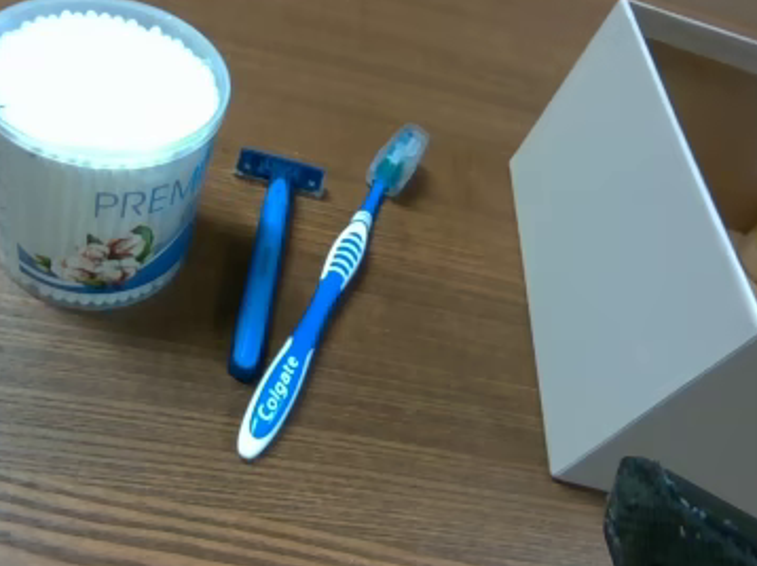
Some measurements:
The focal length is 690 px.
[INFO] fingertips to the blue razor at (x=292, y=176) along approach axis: 23 centimetres.
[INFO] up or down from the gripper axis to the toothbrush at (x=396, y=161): Down.
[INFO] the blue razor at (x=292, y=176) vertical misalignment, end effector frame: Down: 4 centimetres.
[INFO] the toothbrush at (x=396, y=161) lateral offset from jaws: Right: 5 centimetres.
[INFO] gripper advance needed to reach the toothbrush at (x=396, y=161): 23 centimetres.
